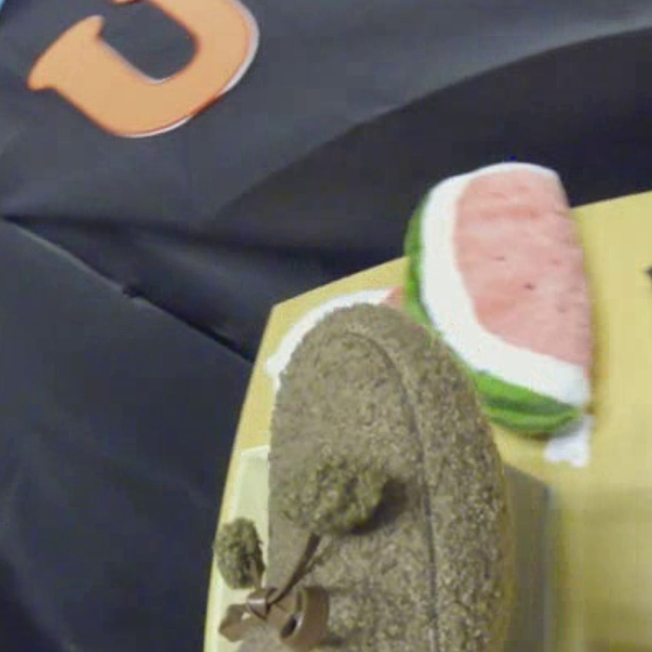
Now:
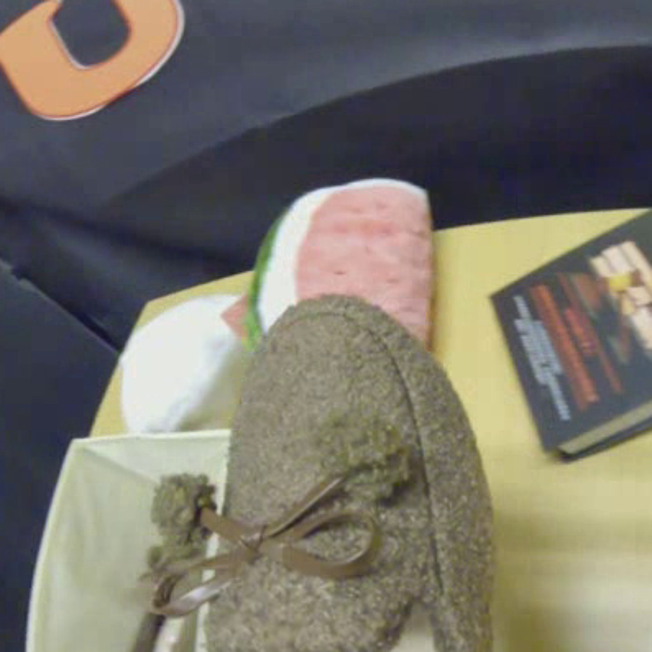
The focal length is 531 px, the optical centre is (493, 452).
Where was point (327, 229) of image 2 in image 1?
[475, 215]
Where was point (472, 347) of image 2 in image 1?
[636, 323]
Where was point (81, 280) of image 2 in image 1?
[199, 291]
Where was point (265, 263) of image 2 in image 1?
[417, 254]
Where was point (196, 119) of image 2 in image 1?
[293, 122]
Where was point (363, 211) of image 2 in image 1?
[506, 195]
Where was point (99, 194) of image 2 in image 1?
[201, 207]
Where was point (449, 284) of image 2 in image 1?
[597, 263]
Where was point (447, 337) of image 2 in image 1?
[607, 314]
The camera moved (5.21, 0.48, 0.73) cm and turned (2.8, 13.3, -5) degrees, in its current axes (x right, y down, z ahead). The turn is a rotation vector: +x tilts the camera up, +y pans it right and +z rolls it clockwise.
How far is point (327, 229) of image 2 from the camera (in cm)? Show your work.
Match in image 1: (475, 215)
Lens distortion: too large to triangulate
Estimated depth ≈ 40.1 cm
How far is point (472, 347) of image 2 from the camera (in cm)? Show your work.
Match in image 1: (636, 323)
Lens distortion: too large to triangulate
Estimated depth ≈ 47.7 cm
